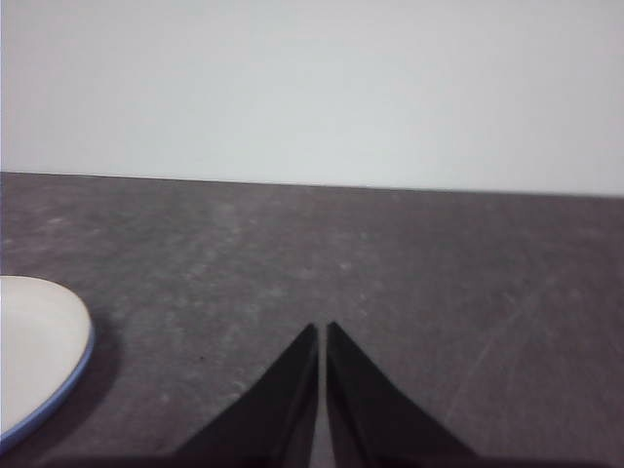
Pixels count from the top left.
The camera is separated from the surface at column 464, row 219 by 60.9 centimeters.
From the lens, the surface at column 192, row 134 is about 73.1 centimeters away.
The actual distance between the surface at column 192, row 134 and the surface at column 533, row 148 is close to 54.2 centimeters.
Between the surface at column 332, row 311 and the surface at column 175, row 31, the more distant from the lens is the surface at column 175, row 31.
The scene depth at the surface at column 208, row 416 is 29.8 centimeters.
